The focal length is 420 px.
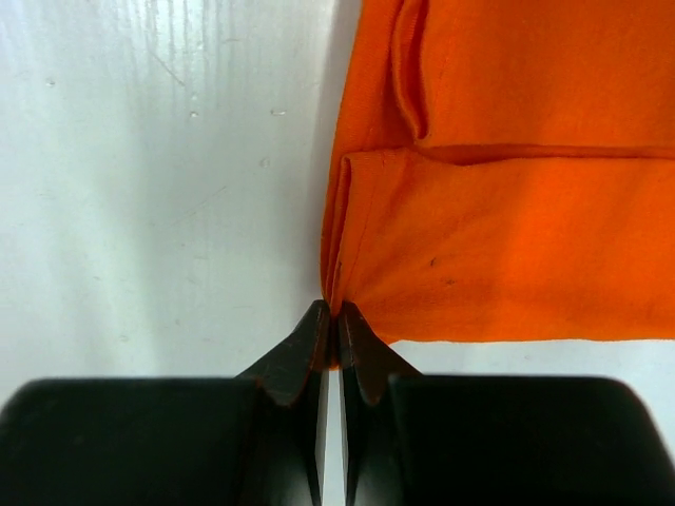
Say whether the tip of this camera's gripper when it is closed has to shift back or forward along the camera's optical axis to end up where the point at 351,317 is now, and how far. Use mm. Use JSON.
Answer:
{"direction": "back", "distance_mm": 27}

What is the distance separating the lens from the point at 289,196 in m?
0.147

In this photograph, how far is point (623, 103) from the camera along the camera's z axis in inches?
5.29

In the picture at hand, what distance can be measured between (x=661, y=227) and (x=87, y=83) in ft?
0.671

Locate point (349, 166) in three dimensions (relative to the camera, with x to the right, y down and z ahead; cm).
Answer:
(0.5, -2.8, 13.7)

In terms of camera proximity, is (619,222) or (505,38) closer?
(505,38)

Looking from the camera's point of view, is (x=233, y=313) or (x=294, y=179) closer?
(x=294, y=179)

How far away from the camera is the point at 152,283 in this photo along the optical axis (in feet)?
0.520

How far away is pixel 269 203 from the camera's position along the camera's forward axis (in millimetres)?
147

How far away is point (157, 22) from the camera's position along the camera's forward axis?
0.391ft

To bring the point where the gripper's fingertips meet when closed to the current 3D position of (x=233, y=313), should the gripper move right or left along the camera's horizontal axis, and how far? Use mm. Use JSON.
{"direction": "left", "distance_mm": 41}

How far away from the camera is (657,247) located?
0.158 m

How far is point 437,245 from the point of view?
151 millimetres

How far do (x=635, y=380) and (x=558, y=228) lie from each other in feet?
0.377

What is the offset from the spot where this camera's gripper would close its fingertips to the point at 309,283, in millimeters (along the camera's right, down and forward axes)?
(-10, -8, 15)

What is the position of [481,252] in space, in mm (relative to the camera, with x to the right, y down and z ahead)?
(55, 0, 155)

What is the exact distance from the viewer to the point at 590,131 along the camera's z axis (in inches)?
5.44

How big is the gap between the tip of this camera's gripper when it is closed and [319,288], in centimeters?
1.9

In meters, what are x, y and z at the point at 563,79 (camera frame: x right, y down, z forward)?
(0.073, -0.054, 0.130)

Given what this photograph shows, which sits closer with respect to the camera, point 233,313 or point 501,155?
point 501,155

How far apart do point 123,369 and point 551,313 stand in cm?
18.0

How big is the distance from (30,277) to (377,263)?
0.129 metres

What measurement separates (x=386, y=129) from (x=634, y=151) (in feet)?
0.290

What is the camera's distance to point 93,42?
4.72 inches

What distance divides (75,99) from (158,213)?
0.043m
